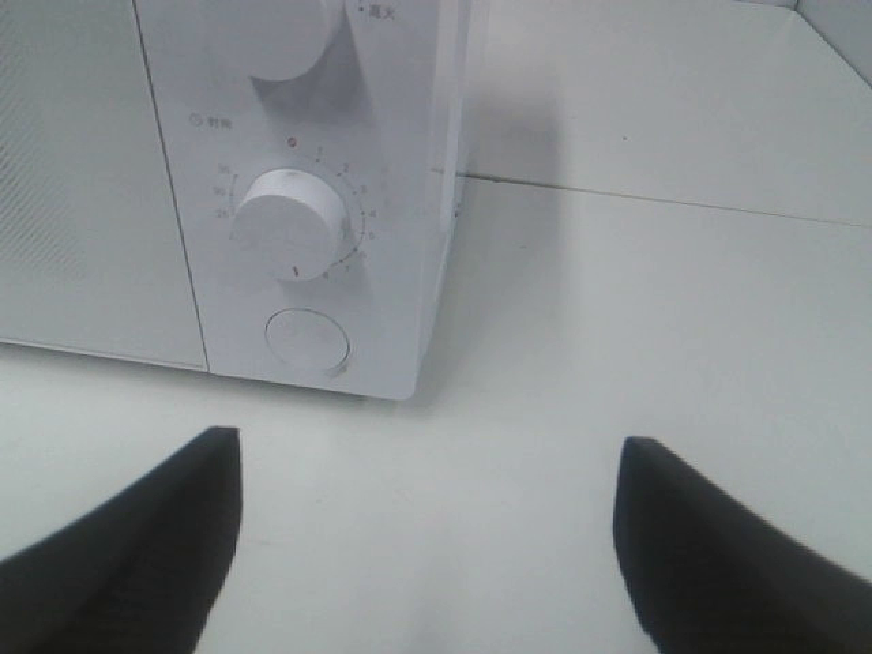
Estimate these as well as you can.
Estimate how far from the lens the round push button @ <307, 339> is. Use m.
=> 0.283
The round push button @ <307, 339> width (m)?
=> 0.035
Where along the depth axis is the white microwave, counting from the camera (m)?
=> 0.240
